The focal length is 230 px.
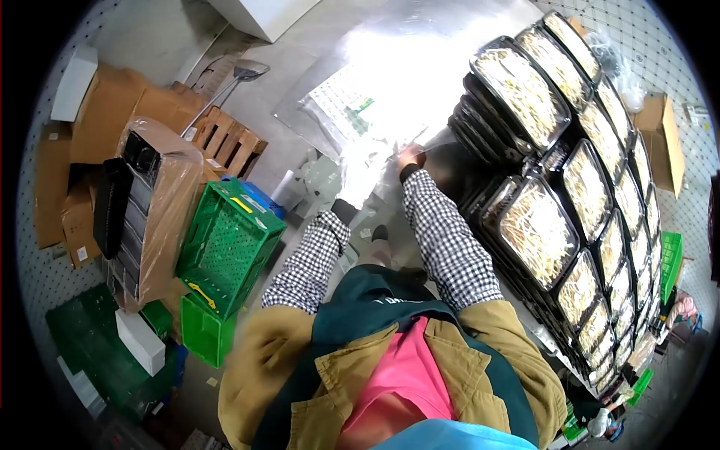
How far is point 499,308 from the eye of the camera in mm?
247

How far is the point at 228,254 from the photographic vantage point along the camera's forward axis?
1.115 m

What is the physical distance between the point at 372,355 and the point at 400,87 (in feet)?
1.933

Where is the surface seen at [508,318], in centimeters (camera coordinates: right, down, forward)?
(16.7, 11.0, 23.3)

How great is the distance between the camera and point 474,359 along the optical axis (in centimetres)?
17.9

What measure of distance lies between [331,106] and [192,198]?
721 mm

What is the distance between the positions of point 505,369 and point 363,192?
36.7cm

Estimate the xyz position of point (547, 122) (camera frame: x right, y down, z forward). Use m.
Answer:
(0.281, -0.169, 0.262)

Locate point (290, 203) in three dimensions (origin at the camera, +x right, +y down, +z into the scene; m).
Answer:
(-0.507, -0.153, 1.381)

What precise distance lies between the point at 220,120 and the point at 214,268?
955 millimetres

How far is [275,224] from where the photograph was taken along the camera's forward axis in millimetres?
975

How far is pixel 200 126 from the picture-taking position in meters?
1.165

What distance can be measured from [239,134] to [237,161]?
18.2 cm

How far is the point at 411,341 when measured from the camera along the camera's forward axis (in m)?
0.242

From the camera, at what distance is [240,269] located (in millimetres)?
1125

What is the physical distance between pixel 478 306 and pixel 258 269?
1064mm

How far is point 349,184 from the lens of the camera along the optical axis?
0.426m

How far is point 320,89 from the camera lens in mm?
529
